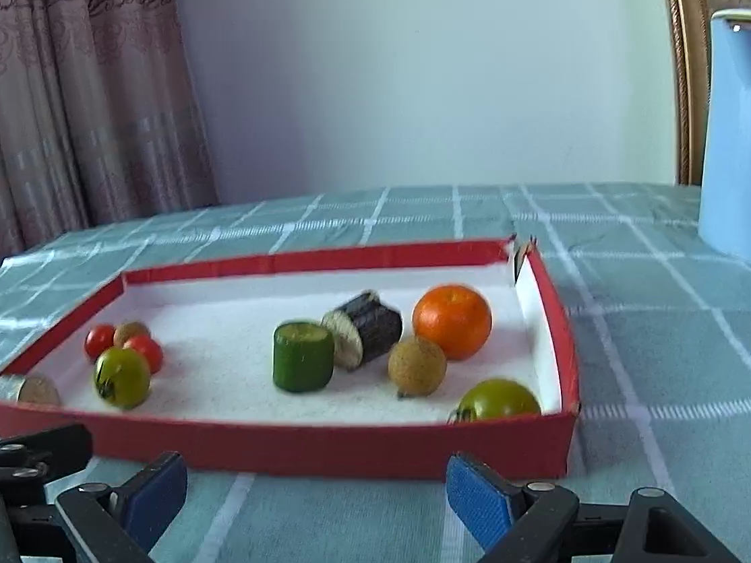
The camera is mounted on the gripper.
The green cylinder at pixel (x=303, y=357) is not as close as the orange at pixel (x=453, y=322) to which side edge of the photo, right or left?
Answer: Right
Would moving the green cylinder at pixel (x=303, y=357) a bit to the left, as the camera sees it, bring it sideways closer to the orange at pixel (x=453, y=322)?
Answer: No
